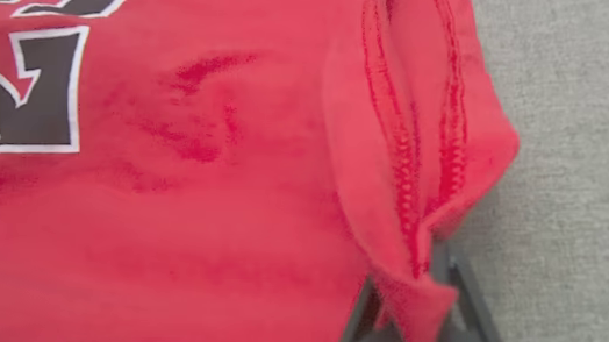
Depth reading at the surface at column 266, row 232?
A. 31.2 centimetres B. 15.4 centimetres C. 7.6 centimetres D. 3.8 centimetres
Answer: B
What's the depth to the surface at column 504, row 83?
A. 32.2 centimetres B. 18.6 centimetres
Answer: B
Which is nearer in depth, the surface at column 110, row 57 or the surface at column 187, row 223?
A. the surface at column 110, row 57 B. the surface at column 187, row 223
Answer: B
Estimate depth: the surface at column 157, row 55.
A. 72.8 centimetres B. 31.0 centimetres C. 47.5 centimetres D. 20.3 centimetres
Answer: D
